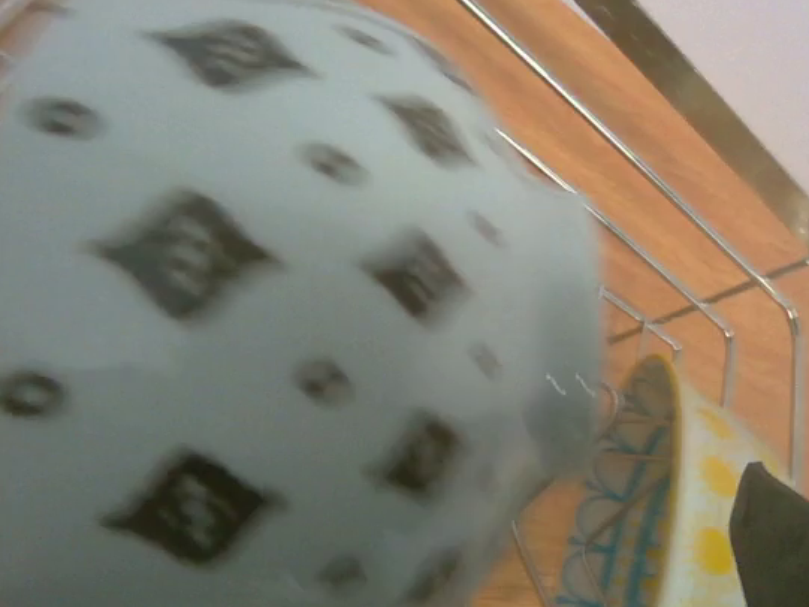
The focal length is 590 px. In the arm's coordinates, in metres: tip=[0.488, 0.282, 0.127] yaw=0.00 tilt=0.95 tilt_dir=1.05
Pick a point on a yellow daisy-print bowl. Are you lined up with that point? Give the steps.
Yellow daisy-print bowl: pixel (633, 564)
Spot straight below the gripper: (273, 510)
Gap right in the image: about 0.120 m
Gap up in the image: about -0.018 m
Image right, in the arm's axes = (cos(yaw), sin(yaw)) = (cos(0.00), sin(0.00)) = (1.000, 0.000)
Image up, in the arm's axes = (-sin(yaw), cos(yaw)) = (0.000, 1.000)
Move = gap right * image right + gap up * image up = 0.120 * (1.000, 0.000) + (-0.018) * (0.000, 1.000) = (0.120, -0.018) m
New position = tip + move = (0.488, 0.282) + (0.120, -0.018) = (0.608, 0.264) m
Distance to move = sqrt(0.120^2 + (-0.018)^2) = 0.121 m
Lined up (within 0.02 m)? 0.121 >= 0.02, so no
